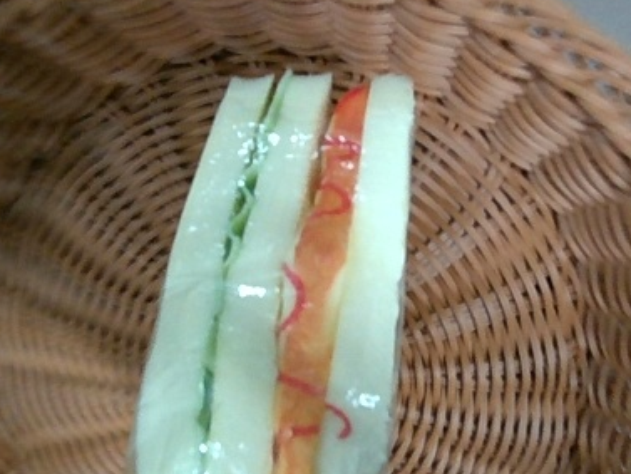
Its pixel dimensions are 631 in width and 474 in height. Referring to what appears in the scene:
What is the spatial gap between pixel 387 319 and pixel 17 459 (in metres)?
0.186

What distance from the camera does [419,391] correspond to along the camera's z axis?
228 mm

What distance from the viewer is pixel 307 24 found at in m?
0.186

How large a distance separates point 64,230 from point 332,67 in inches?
4.30

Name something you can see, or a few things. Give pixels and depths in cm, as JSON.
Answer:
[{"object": "sandwich", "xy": [290, 342], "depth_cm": 13.4}]

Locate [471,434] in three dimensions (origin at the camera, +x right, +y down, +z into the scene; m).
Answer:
(0.056, 0.070, 0.232)

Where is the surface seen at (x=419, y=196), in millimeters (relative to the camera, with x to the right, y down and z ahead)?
(34, -13, 208)

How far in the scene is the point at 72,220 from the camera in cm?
23.0

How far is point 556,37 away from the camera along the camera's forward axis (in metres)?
0.155

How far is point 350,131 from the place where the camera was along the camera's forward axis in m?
0.159

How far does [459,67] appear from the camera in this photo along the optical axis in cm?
18.2

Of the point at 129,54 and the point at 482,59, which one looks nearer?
the point at 482,59

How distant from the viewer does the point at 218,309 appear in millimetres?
139

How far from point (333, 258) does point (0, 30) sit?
0.113m

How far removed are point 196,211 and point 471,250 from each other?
0.324ft

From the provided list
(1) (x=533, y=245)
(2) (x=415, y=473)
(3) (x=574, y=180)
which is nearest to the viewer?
(3) (x=574, y=180)

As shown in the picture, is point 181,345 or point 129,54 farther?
point 129,54

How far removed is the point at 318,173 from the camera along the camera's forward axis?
6.07 inches
